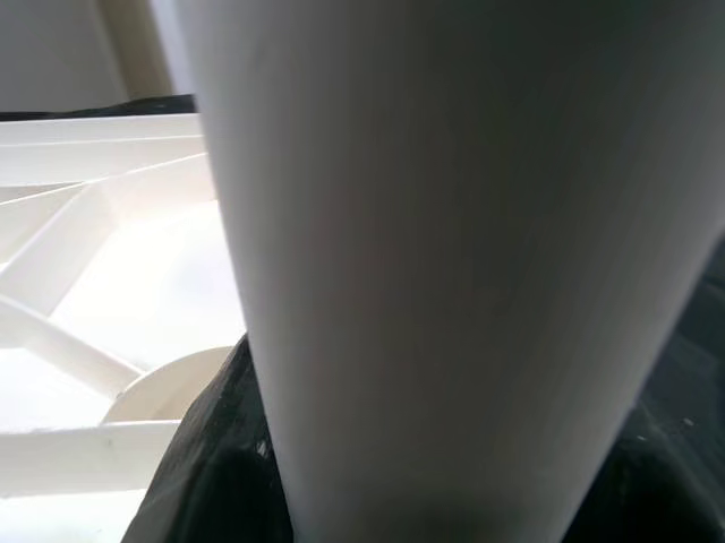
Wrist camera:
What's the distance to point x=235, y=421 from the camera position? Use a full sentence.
The distance between the lens and point x=235, y=421 is 6.1 centimeters.
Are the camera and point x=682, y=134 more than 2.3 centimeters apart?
Yep.
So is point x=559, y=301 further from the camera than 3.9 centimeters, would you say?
Yep.
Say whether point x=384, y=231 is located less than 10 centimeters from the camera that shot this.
Yep.
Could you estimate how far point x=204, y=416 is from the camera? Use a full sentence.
Point x=204, y=416 sits 6.2 centimeters from the camera.
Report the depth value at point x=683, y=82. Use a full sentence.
The scene depth at point x=683, y=82 is 4.4 centimeters.
